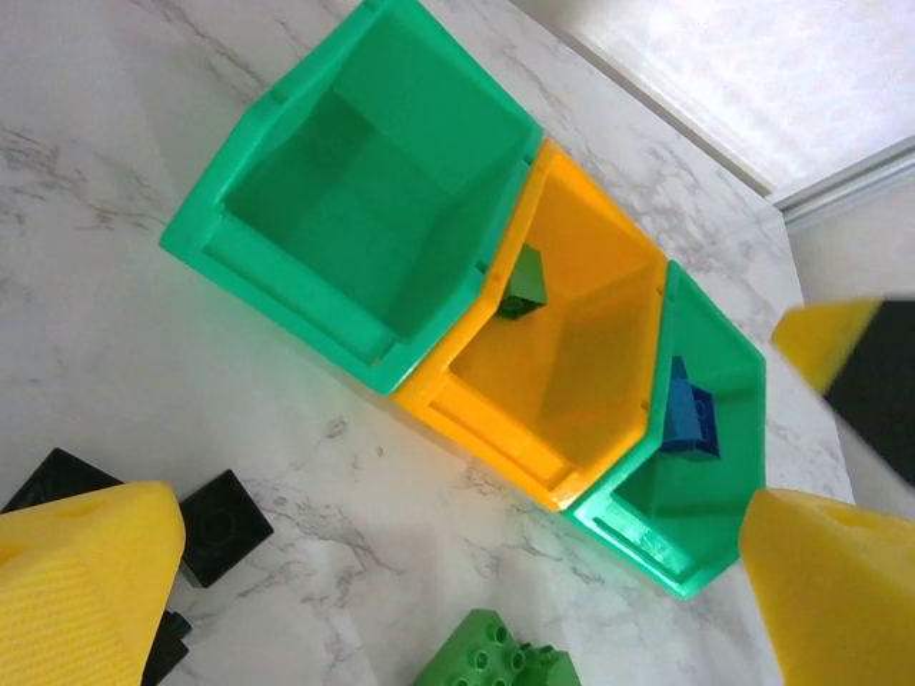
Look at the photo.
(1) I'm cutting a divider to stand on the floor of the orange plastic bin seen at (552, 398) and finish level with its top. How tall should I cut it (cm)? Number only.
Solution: 8
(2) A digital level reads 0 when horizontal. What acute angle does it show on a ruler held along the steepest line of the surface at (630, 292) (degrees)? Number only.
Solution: 89
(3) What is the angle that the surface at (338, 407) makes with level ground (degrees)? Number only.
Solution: 0
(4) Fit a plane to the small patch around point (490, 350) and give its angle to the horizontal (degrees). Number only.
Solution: 0
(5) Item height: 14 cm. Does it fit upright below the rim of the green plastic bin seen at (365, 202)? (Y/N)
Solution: N
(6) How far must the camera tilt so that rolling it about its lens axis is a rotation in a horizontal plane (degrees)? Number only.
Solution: 42
